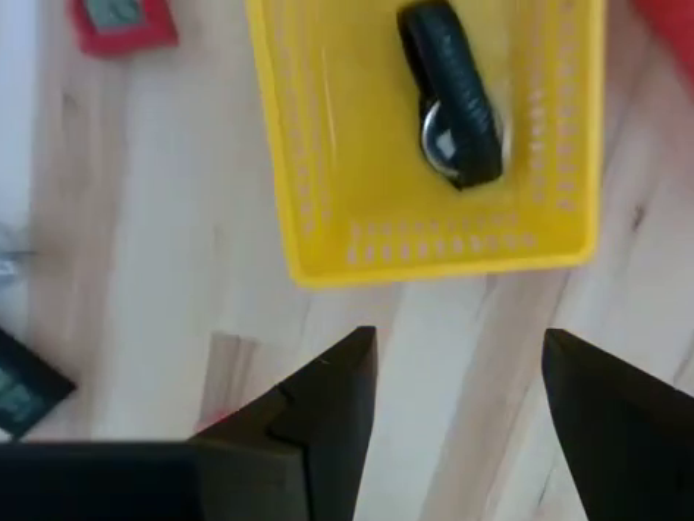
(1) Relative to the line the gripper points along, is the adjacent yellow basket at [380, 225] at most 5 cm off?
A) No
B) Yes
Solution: B
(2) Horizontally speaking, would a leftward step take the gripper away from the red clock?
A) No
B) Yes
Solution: A
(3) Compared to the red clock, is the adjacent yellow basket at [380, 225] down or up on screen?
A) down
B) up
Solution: A
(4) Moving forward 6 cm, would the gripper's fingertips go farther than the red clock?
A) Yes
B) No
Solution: B
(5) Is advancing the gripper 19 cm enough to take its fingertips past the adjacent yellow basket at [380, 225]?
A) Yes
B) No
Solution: A
